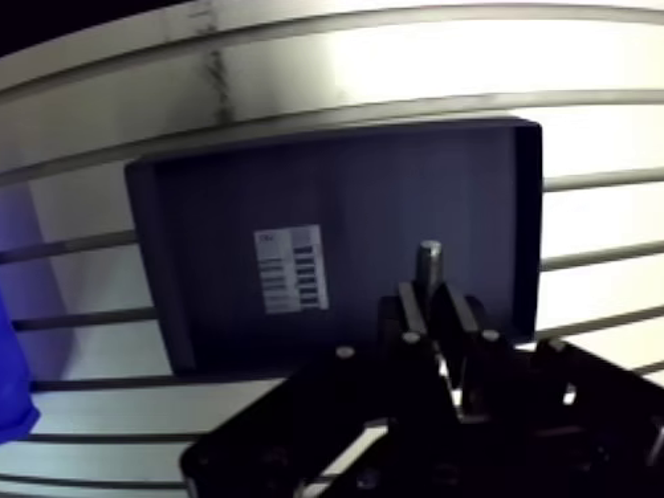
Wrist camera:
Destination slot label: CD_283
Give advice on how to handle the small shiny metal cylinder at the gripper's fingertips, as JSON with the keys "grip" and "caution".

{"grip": "close the fingers evenly around its sides", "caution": "its smooth, rounded surface may slip or roll, so lift it slowly"}

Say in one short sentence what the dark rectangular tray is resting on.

The tray is resting on a pale surface with long parallel grooves.

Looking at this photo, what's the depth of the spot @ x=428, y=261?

6.7 inches

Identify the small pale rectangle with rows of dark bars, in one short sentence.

It is a printed label that looks like it carries barcodes.

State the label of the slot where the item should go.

CD_283

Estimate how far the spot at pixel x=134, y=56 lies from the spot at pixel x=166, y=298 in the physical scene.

5.3 inches

